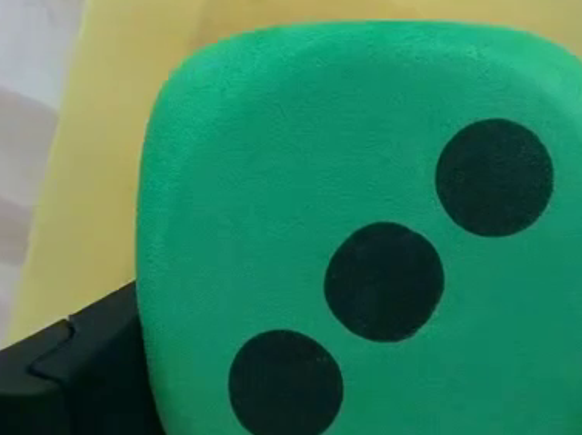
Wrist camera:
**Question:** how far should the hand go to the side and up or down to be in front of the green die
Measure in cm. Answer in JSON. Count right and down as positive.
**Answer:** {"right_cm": -0.5, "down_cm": -2.2}

